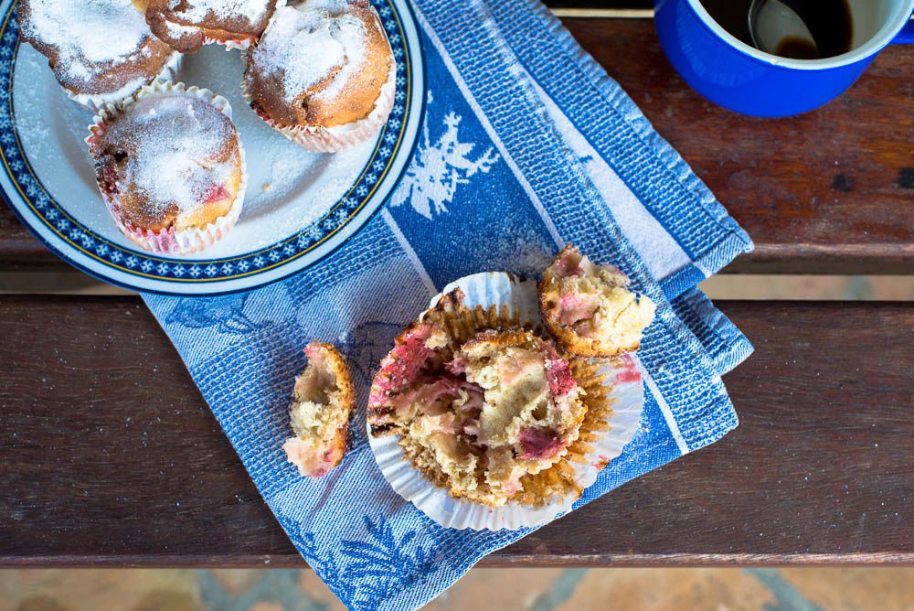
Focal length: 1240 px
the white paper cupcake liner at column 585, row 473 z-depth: 21.2 in
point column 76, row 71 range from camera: 21.4 in
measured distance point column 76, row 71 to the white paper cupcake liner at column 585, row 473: 11.2 in
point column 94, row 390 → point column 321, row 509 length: 4.7 in
